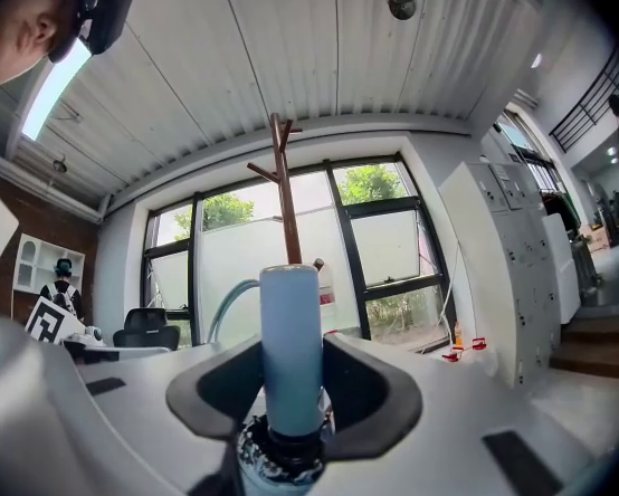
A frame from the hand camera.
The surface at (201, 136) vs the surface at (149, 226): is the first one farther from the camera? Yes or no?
No
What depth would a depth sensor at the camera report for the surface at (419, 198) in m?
1.68m
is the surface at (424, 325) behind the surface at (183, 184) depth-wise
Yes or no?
No
